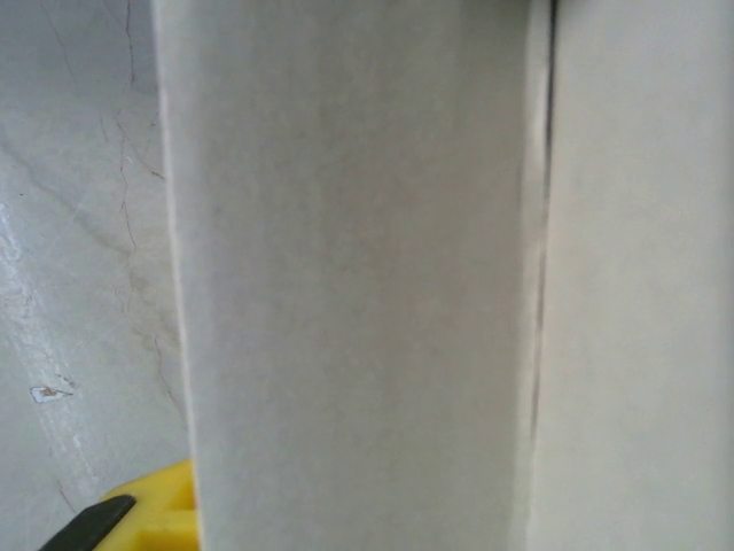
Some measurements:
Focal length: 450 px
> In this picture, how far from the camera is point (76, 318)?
about 14.6 centimetres
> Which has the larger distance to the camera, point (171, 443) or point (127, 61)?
point (171, 443)
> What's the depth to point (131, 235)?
about 14.6 centimetres
